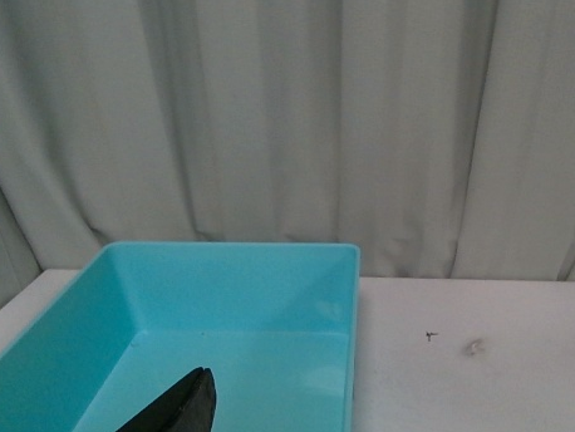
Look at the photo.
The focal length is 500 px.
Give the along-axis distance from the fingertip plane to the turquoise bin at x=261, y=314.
33.7 cm

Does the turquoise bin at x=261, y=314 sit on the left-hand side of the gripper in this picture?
Yes

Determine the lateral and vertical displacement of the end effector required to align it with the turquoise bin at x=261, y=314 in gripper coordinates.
Left 11.1 cm, down 22.6 cm

